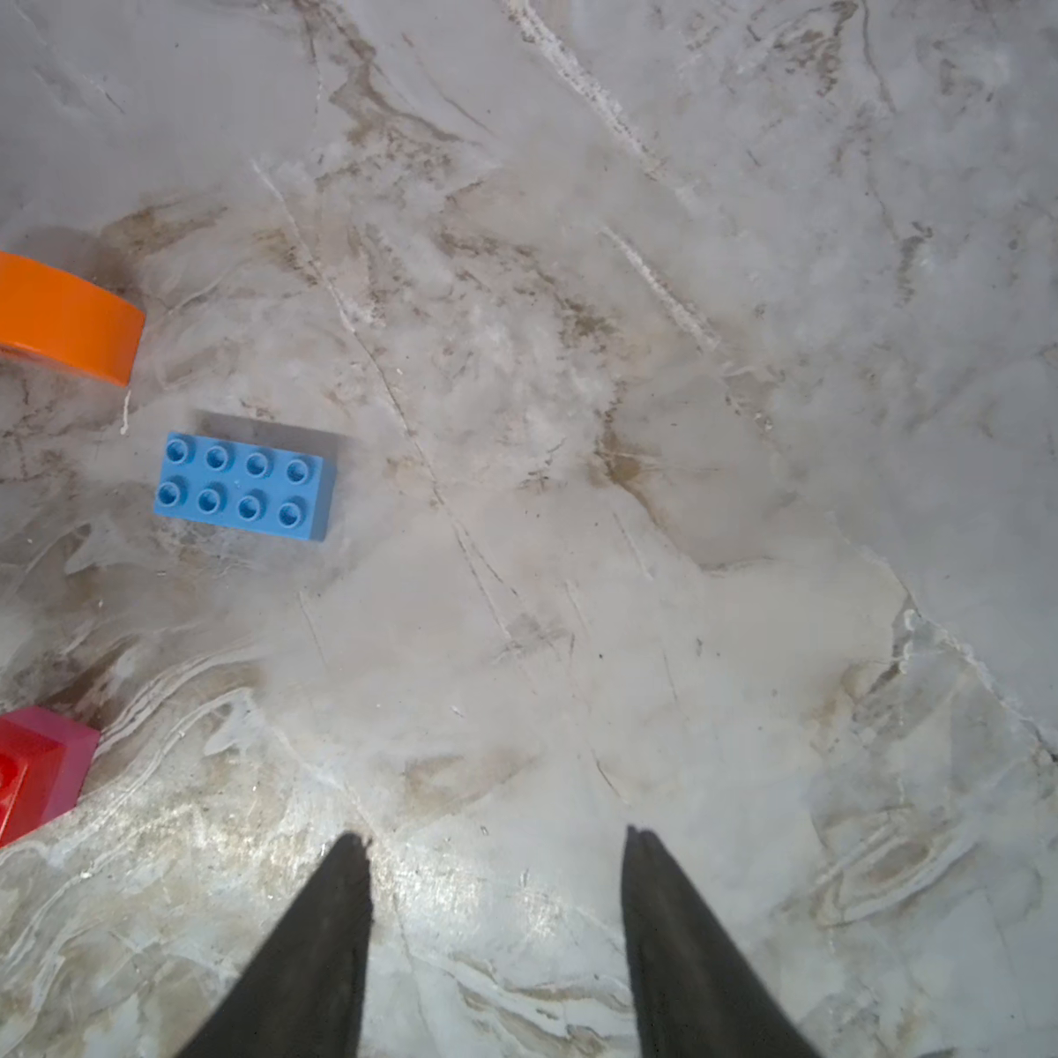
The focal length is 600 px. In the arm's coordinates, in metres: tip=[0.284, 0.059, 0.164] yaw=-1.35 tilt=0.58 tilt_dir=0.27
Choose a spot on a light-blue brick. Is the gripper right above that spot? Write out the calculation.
Light-blue brick: pixel (240, 487)
Where the gripper would land: (516, 701)
Gap right in the picture ≈ -0.109 m
Gap up in the picture ≈ 0.080 m
Picture right, in the arm's axes = (cos(yaw), sin(yaw)) = (cos(-1.35), sin(-1.35)) = (0.219, -0.976)
Picture up, in the arm's axes = (-sin(yaw), cos(yaw)) = (0.976, 0.219)
Move = gap right · picture right + gap up · picture up = -0.109 · (0.219, -0.976) + 0.080 · (0.976, 0.219) = (0.054, 0.124) m
New position = tip + move = (0.284, 0.059) + (0.054, 0.124) = (0.338, 0.183) m
Distance to move = √(0.054² + 0.124²) = 0.135 m
Lined up (within 0.02 m)? 0.135 ≥ 0.02, so no
